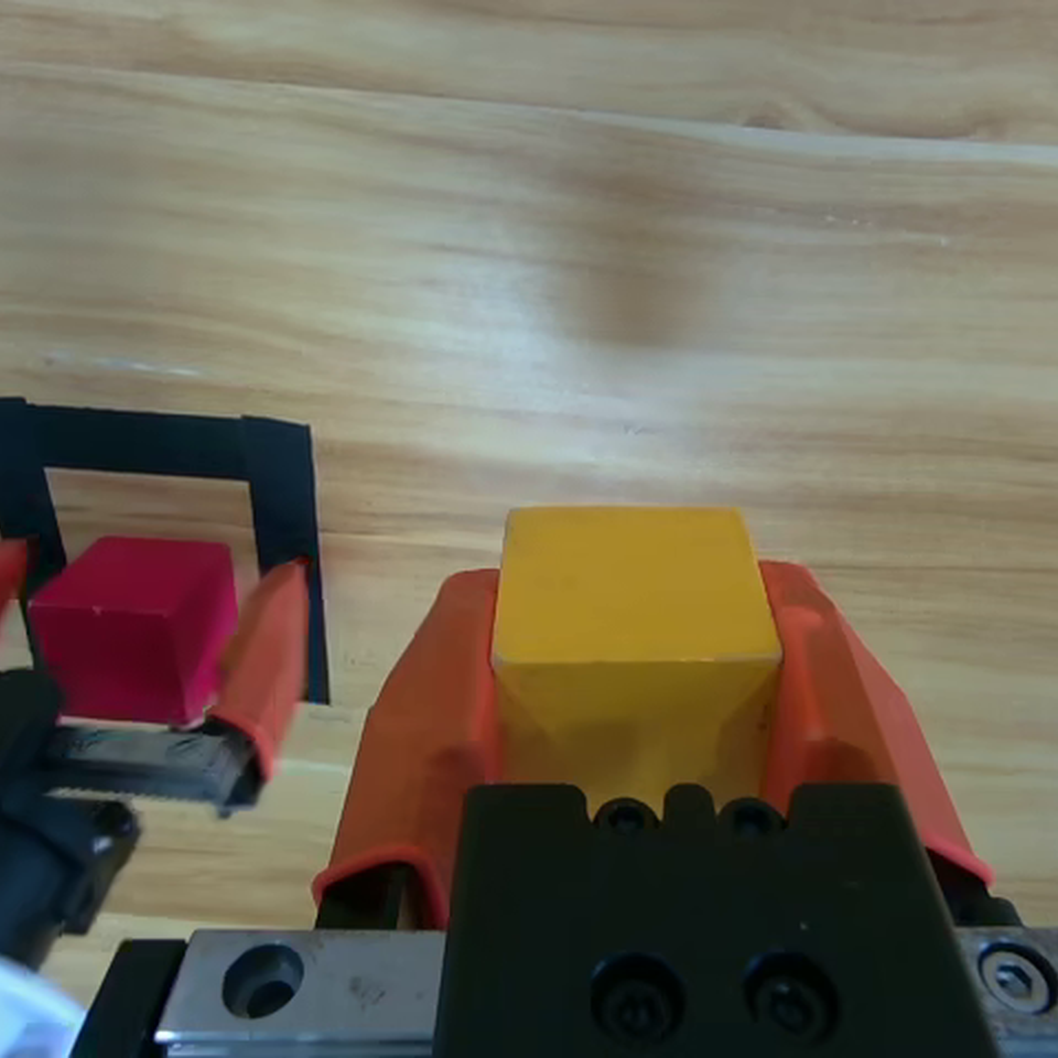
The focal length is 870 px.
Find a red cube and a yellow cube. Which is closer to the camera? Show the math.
Red cube: pixel (133, 622), depth: about 23.3 cm
Yellow cube: pixel (638, 651), depth: about 11.7 cm
Depths: 11.7 < 23.3
Closer: yellow cube
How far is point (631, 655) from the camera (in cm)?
11.6
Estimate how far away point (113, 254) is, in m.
0.23
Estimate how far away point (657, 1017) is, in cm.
6.7
